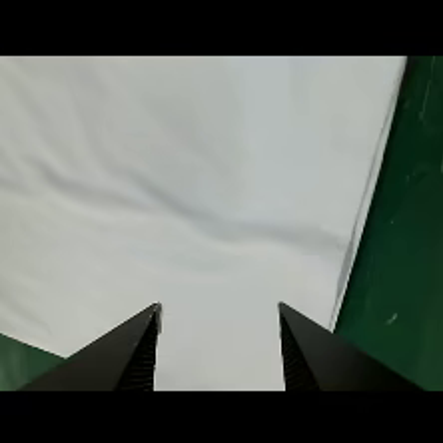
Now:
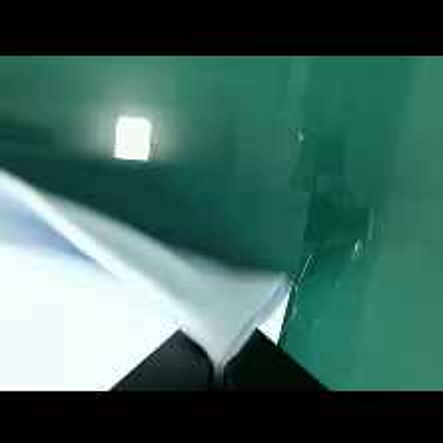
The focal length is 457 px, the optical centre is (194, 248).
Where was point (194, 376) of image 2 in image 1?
on the gripper
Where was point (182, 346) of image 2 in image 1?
on the gripper
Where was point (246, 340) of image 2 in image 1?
on the gripper
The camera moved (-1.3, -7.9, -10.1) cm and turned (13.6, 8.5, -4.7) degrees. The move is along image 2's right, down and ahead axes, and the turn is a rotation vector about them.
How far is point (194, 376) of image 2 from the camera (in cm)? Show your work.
In image 1: it moves with the camera, so can't triangulate
Depth by eye ≈ 13.3 cm
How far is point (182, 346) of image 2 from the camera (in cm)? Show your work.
In image 1: it moves with the camera, so can't triangulate
Depth by eye ≈ 15.3 cm
